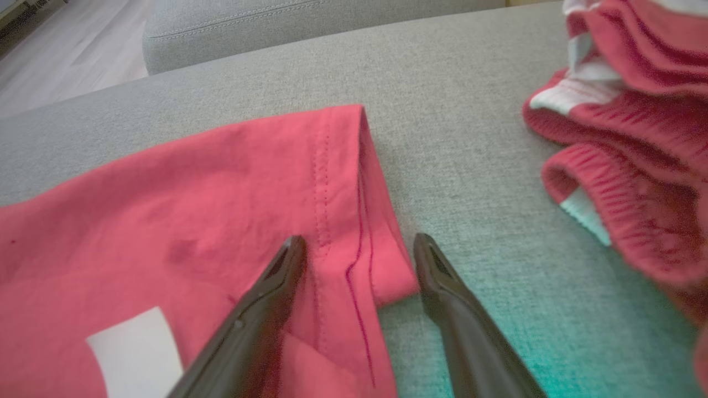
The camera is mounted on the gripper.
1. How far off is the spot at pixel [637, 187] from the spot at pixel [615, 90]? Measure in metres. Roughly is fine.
Around 0.03m
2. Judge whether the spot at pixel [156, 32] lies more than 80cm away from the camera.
No
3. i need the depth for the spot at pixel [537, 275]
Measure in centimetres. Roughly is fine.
Around 9cm
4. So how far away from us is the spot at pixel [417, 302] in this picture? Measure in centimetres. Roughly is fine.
Around 9cm
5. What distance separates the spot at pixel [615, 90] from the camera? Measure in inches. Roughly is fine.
Around 3in
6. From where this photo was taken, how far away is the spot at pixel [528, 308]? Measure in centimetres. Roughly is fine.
Around 8cm
